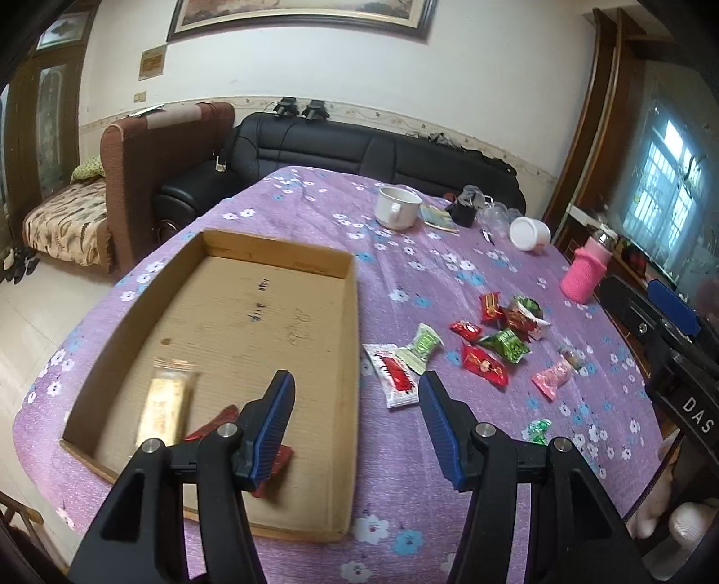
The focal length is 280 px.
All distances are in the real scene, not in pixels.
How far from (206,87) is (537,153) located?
2375mm

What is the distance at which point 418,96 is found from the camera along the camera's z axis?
1.333 m

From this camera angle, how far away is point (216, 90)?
131.9 centimetres

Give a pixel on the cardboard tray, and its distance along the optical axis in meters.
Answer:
(351, 341), 0.241 meters

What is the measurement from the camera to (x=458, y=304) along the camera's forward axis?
1.208ft

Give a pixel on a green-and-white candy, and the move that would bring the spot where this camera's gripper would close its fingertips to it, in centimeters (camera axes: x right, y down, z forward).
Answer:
(422, 346), offset (6.6, 0.7, 13.9)

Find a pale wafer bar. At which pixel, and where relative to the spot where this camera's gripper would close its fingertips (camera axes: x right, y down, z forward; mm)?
(163, 406), offset (-144, 42, 30)

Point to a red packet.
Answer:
[215,425]

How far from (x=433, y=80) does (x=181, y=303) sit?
182.8cm

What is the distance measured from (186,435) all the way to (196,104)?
1.714 metres

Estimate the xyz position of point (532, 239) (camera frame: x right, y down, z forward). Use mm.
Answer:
(430, -157, 565)

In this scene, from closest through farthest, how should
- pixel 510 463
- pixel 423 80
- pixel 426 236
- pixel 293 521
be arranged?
pixel 510 463 → pixel 293 521 → pixel 426 236 → pixel 423 80

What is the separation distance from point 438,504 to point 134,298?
353 mm

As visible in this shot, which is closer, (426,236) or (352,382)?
(352,382)

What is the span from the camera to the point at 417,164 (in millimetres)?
1397

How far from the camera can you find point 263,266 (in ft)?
1.104

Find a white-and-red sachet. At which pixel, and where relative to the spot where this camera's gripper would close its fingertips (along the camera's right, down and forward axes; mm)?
(395, 375), offset (35, 29, 110)

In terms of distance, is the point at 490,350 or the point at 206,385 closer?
the point at 206,385

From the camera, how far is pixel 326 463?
0.177 metres

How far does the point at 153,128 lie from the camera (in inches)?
31.59

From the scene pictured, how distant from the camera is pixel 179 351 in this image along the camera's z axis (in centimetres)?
21.3

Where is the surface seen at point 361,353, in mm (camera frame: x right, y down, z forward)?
(5, 48, 269)
